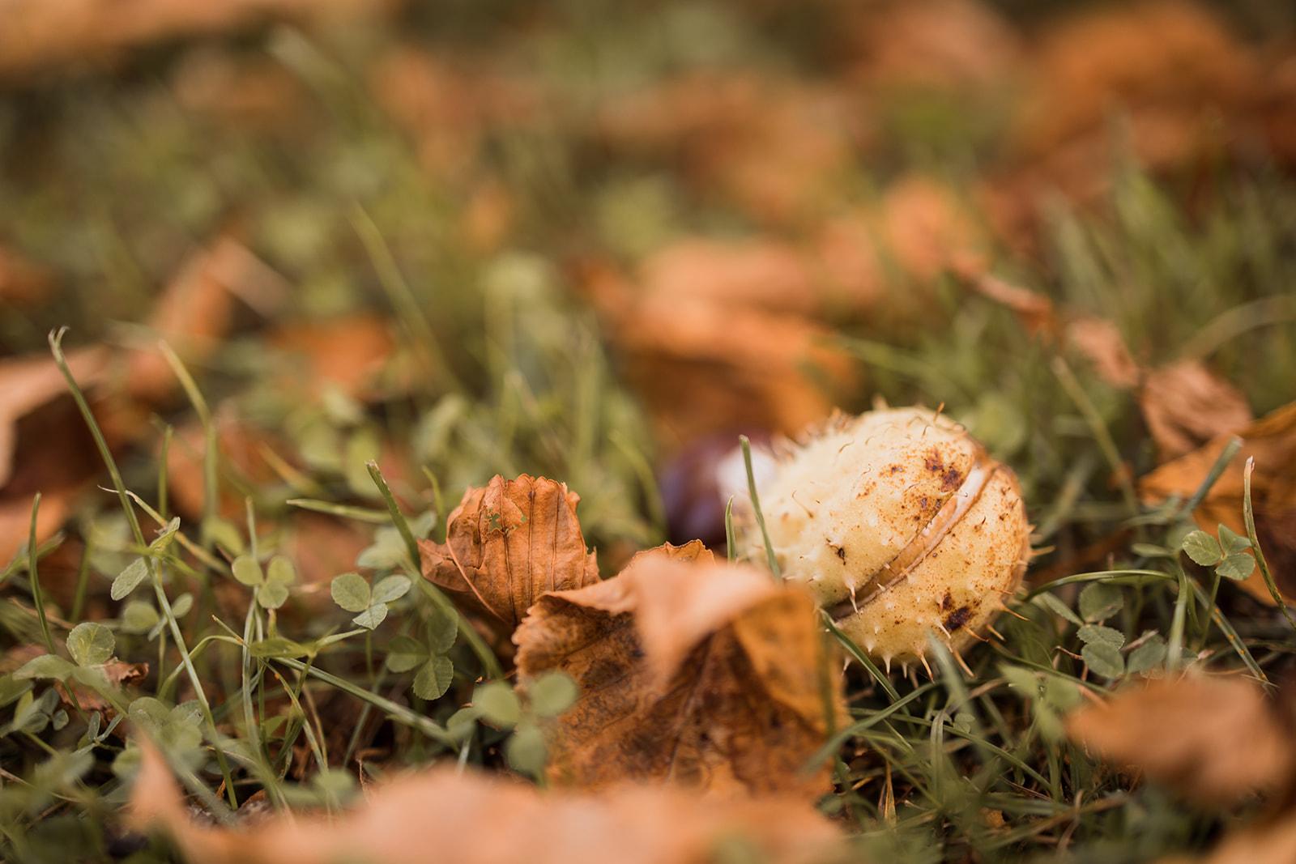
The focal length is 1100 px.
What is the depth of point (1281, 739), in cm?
15.0
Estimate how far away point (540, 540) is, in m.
0.20
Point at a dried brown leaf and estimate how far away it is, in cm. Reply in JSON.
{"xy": [684, 678], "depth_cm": 18.1}
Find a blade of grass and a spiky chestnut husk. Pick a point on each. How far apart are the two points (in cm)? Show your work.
Blade of grass: pixel (151, 561), depth ≈ 20.7 cm
Spiky chestnut husk: pixel (896, 527), depth ≈ 19.4 cm
Difference across the image ≈ 13.8 cm
Depth difference = 20.7 - 19.4 = 1.3 cm
Distance = √(difference across the image² + depth difference²) = √(13.8² + 1.3²) = 13.9 cm
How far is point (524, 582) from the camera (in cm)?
19.8
